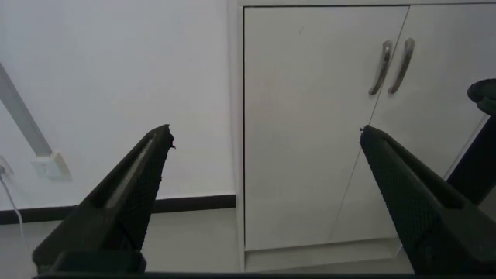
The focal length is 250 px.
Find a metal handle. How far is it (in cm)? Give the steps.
Location: (388, 43)
Endpoints: (374, 94), (390, 40)
Span in pixels = √((390 − 374)² + (94 − 40)²) = 56 px
Actual span ≈ 7.7 cm
Depth = focal length × actual span / span in pixels = 250 × 7.7 / 56 = 34.4 cm
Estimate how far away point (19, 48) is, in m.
0.518
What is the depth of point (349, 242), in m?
0.760
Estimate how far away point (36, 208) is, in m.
0.749
